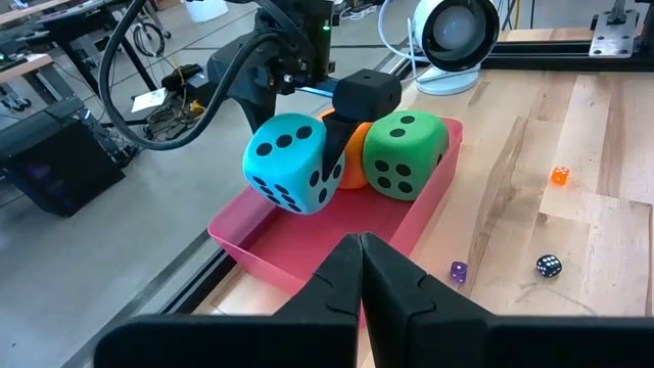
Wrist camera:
Question: How far in front of the end effector tip, along its axis, is the orange die near x=562, y=172?
Answer: Along the tool axis, the orange die near x=562, y=172 sits beyond the tool tip by 9.5 in.

Question: How far am I from the pink tray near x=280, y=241, measured at the fingertips?
Answer: Measured at the fingertips, my distance to the pink tray is 11.6 in.

Question: How much do the fingers need to go left or right to get in line with the green die near x=407, y=139?
Answer: Lining my fingers up with the green die near x=407, y=139 takes a sideways move of 2.8 in right.

Question: Looking down from my wrist, is the teal die near x=282, y=156 off to my left?
Answer: yep

Question: Give the lateral move that would center the gripper on the orange die near x=562, y=172.
Answer: The side offset from the fingertips to the orange die near x=562, y=172 works out to 9.4 in right.

